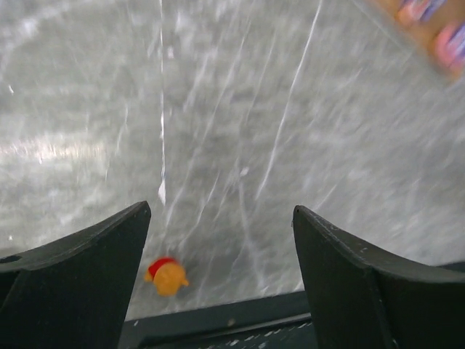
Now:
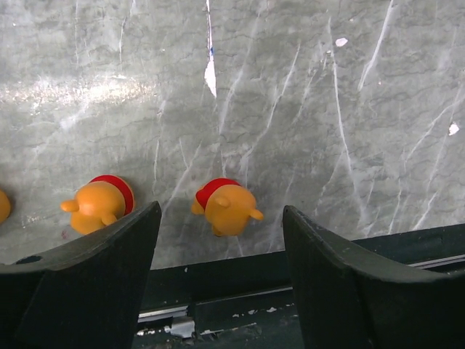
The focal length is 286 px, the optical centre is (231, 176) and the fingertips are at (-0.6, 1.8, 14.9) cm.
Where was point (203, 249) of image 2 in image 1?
[150, 307]
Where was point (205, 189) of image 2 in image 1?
[155, 264]
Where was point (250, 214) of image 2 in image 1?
[181, 283]
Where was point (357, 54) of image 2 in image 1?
[255, 178]
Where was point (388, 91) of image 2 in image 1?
[274, 200]
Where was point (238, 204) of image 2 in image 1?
[175, 275]
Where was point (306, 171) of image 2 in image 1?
[222, 251]
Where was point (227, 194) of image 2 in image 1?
[168, 268]
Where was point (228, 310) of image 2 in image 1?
out of view
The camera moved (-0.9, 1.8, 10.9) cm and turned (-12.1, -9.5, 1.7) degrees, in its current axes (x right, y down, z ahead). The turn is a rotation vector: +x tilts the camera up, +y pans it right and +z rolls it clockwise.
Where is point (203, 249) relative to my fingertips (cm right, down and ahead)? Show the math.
In image 1: (150, 307)
Lens distortion: small, but the parallax is too slight for a reliable depth
Depth ≈ 18.2 cm
Right of the camera = (x - centre x) · depth / focal length = (203 - 231) · 18.2 / 286 = -1.8 cm
Down from the camera = (y - centre y) · depth / focal length = (249 - 176) · 18.2 / 286 = 4.6 cm
From the fingertips = (right, down, depth) - fingertips = (-1.8, 4.6, 18.2) - (-0.6, 1.8, 14.9) = (-1.2, 2.8, 3.3) cm
Would closing now pinch that exact spot? no
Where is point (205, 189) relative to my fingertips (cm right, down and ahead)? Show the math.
In image 1: (155, 264)
Lens distortion: small, but the parallax is too slight for a reliable depth
Depth ≈ 15.5 cm
Right of the camera = (x - centre x) · depth / focal length = (205 - 231) · 15.5 / 286 = -1.4 cm
Down from the camera = (y - centre y) · depth / focal length = (189 - 176) · 15.5 / 286 = 0.7 cm
From the fingertips = (right, down, depth) - fingertips = (-1.4, 0.7, 15.5) - (-0.6, 1.8, 14.9) = (-0.8, -1.1, 0.6) cm
Would closing now pinch that exact spot? maybe
